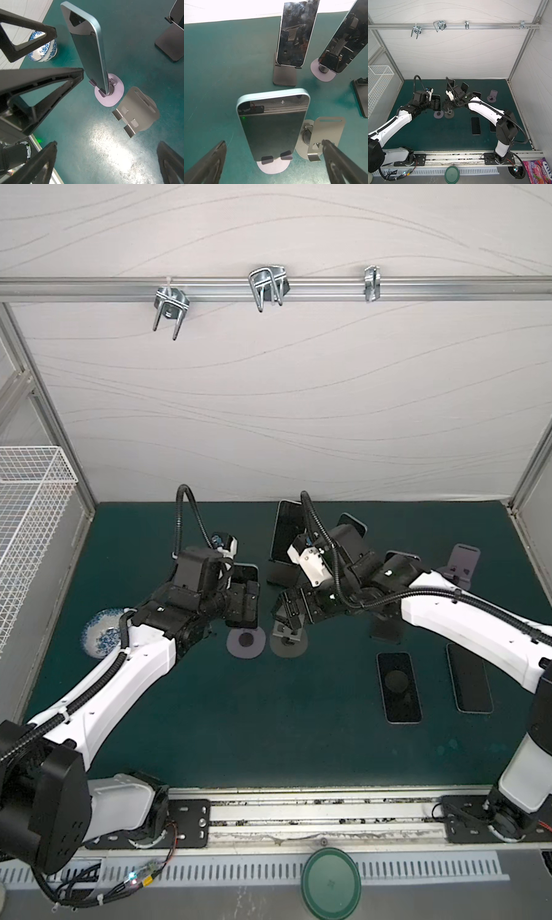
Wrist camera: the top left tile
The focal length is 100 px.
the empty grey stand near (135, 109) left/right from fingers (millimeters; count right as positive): +51
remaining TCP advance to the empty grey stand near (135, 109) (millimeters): 79
